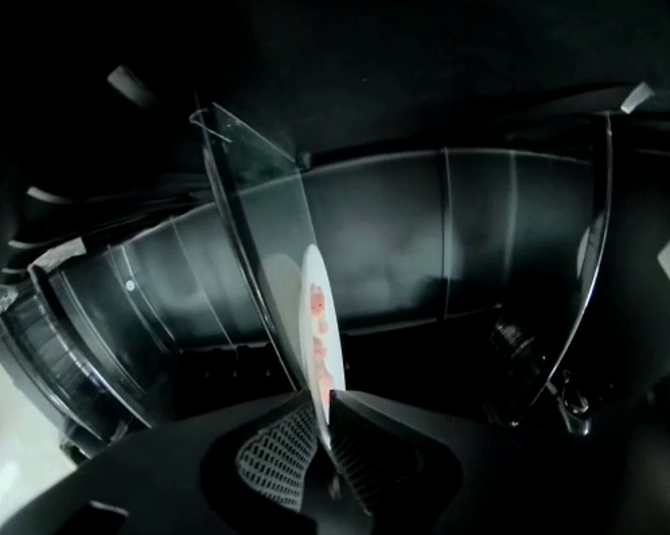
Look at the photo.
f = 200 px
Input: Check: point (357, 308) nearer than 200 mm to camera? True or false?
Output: false
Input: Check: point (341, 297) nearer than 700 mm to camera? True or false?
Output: true
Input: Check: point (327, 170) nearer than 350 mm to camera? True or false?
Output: true
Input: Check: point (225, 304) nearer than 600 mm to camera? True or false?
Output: true
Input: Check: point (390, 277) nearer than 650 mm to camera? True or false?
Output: true
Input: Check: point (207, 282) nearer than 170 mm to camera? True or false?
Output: false
